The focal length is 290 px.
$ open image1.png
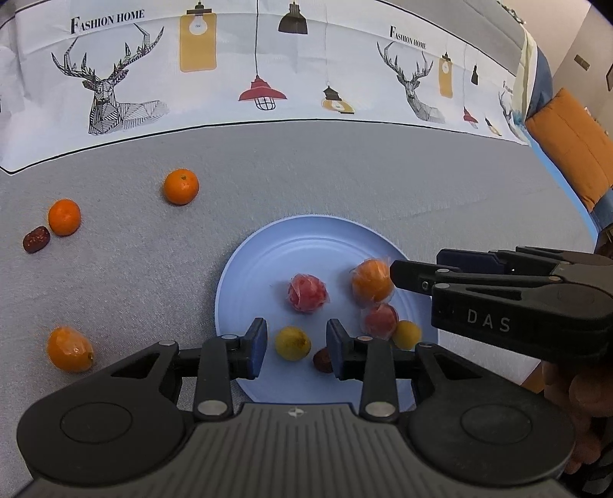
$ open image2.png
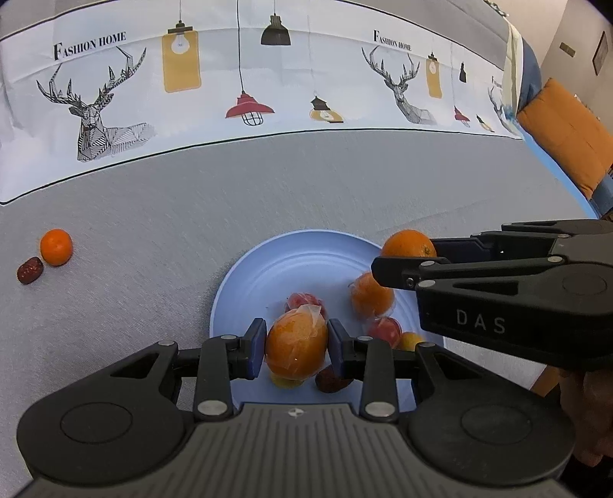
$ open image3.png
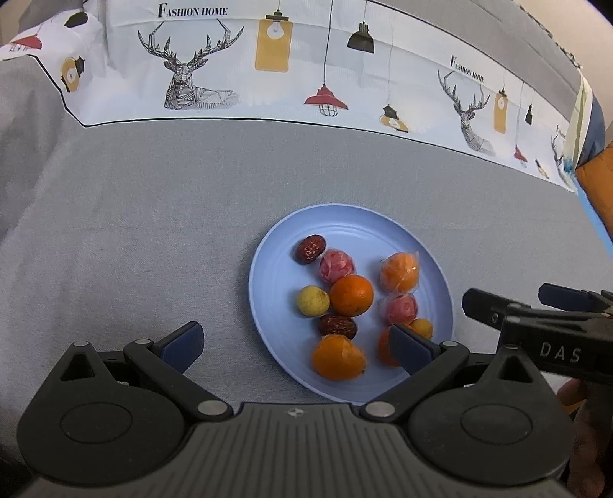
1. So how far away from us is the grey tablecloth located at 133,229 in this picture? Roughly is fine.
10 in
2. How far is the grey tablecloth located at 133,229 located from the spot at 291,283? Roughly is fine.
7 in
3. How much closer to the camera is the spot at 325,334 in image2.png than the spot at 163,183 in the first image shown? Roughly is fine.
6 in
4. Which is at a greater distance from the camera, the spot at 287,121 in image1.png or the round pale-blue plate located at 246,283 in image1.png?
the spot at 287,121 in image1.png
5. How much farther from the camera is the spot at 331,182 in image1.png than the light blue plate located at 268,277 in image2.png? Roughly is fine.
4 in
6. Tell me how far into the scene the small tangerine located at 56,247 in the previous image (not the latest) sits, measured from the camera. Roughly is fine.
8 in
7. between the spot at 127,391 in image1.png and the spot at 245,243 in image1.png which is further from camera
the spot at 245,243 in image1.png
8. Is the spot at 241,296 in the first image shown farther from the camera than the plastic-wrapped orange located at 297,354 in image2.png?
yes
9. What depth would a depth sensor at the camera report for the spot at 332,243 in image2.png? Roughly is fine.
11 in
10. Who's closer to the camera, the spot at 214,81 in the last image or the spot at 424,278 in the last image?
the spot at 424,278 in the last image
